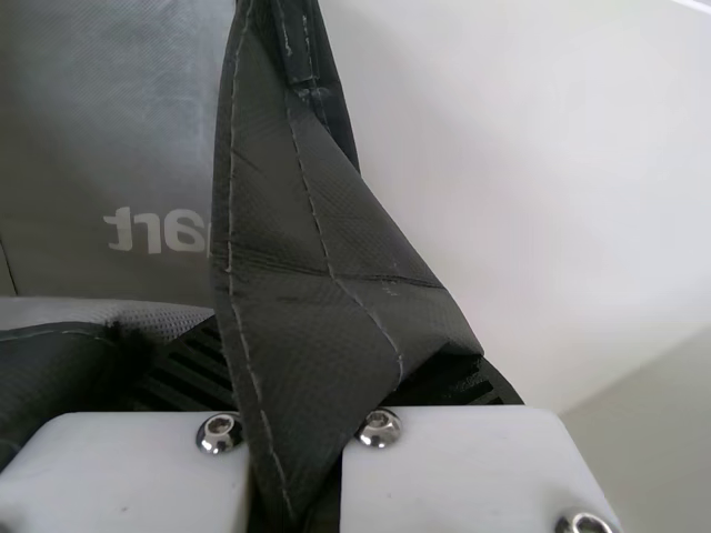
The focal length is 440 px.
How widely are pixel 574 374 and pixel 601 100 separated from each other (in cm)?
24.6

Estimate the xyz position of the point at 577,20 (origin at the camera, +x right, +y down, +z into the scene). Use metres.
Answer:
(0.098, -0.109, 0.192)

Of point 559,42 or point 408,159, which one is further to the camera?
point 408,159

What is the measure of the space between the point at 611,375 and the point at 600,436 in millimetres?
51

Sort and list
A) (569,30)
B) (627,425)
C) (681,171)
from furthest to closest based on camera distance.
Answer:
1. (627,425)
2. (681,171)
3. (569,30)

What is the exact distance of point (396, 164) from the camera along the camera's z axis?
27.6 centimetres

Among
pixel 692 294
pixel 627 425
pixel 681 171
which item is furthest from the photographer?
pixel 627 425

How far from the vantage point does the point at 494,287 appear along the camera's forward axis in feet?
1.08

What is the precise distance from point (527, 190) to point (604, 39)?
8.9cm

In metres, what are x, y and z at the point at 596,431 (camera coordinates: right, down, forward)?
(0.200, 0.138, 0.361)

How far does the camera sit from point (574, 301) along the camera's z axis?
31.4cm

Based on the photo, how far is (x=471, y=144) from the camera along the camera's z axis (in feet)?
0.82

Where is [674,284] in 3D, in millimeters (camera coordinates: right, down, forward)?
(204, 12, 277)

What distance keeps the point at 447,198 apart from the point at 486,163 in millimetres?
36

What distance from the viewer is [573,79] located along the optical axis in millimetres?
210

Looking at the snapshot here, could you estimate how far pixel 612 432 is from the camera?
341 millimetres

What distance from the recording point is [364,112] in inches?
10.08

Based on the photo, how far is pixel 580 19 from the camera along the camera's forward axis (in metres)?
0.19

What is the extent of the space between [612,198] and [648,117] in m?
0.05

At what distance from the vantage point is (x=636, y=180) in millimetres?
236

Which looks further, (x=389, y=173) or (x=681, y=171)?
(x=389, y=173)

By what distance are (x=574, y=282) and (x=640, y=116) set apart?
0.12 m

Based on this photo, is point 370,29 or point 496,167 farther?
point 496,167
